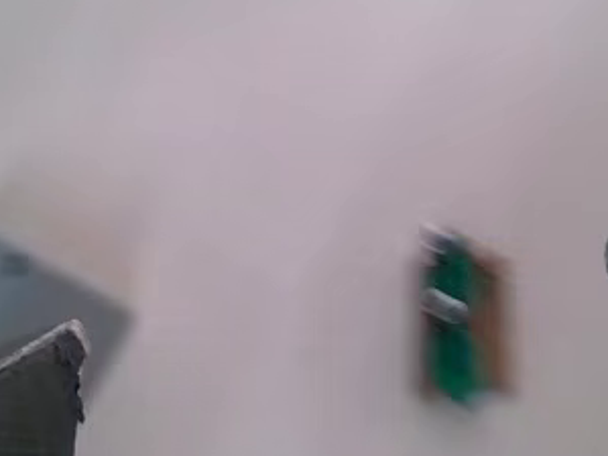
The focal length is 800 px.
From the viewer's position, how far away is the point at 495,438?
0.682ft

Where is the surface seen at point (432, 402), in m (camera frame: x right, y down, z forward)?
(0.035, 0.048, 0.219)

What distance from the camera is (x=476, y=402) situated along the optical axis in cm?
21.4

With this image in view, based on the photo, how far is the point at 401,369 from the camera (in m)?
0.226

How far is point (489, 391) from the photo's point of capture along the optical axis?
214mm

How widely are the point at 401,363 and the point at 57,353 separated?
0.143m

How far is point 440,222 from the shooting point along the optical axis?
0.242 meters

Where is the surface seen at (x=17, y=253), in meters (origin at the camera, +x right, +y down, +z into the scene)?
(-0.083, 0.007, 0.230)

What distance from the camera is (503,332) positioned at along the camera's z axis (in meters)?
0.220

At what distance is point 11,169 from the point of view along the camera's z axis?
31.2cm

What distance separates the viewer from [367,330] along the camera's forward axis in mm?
235

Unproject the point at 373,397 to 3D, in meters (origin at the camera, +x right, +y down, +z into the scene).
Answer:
(0.020, 0.048, 0.225)

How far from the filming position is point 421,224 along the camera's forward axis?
243 millimetres
